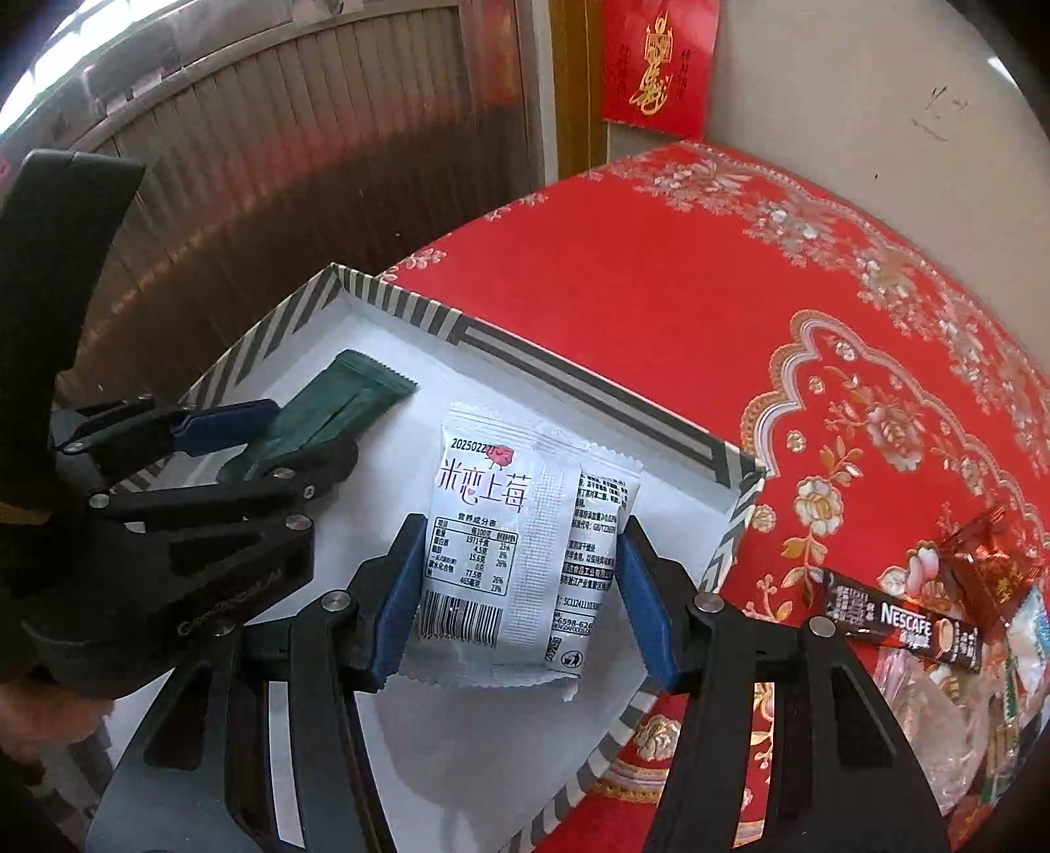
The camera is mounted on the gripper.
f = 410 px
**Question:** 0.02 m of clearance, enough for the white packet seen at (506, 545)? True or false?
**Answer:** False

